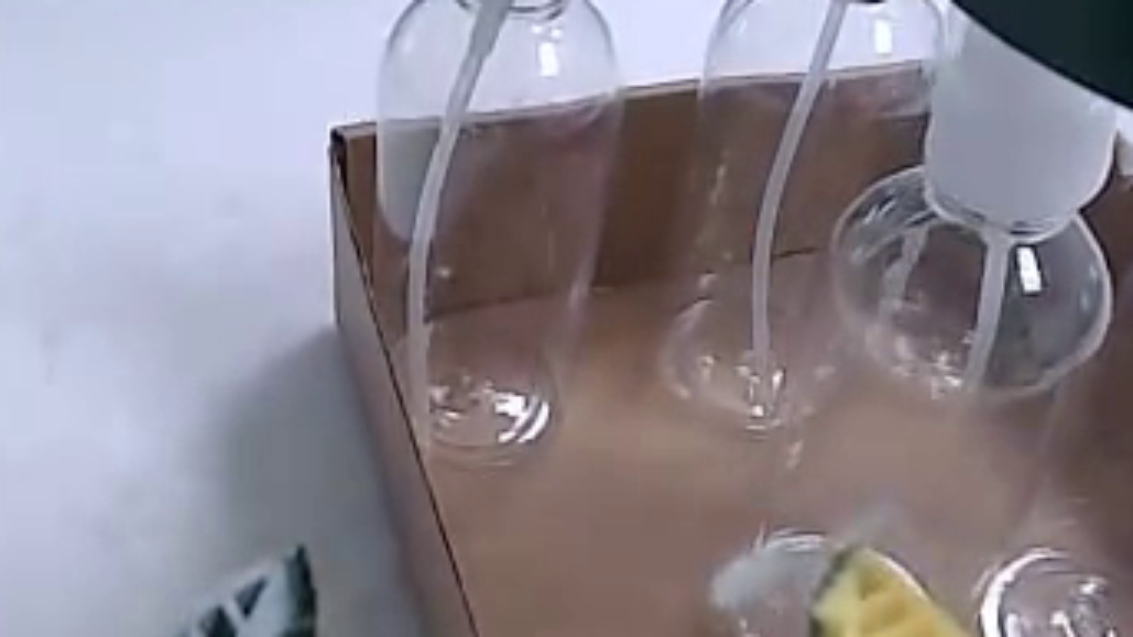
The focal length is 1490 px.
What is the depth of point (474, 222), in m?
0.27
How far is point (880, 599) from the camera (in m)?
0.12
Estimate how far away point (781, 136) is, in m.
0.28
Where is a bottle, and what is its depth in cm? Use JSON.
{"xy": [500, 74], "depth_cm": 25.0}
